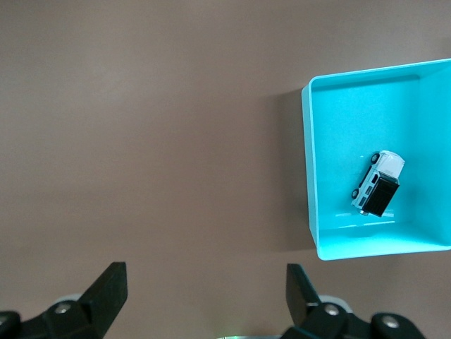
Actual length of the white jeep toy, please. Give it in centimeters.
13.1
How far do you reckon the turquoise bin seen at (359,113) is from the white jeep toy seen at (376,190)? Give it in centimeters.
15.2
Camera-to-white jeep toy range? Give it in centimeters.
51.9
